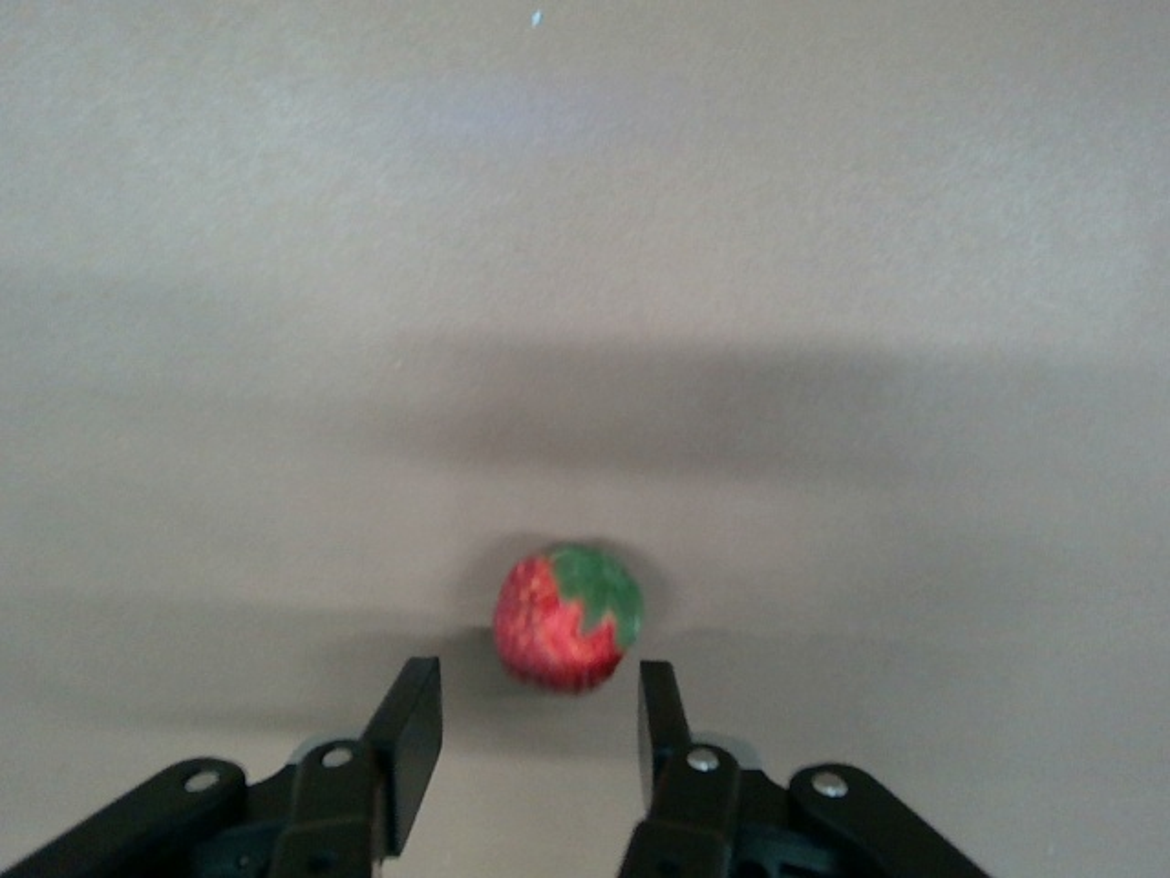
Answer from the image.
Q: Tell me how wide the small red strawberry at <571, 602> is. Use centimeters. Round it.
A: That'd be about 3 cm.
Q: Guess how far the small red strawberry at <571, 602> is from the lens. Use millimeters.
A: That's 157 mm.
